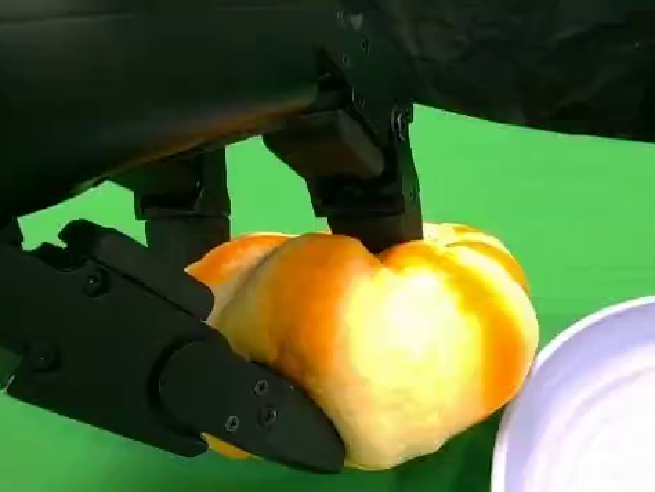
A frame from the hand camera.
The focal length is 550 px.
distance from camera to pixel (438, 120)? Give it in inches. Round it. 16 inches
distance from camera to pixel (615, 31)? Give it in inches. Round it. 24 inches
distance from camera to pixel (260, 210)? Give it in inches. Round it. 12 inches
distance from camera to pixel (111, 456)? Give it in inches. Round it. 7 inches
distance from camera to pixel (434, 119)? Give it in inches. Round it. 16 inches
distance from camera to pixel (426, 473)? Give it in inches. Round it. 6 inches
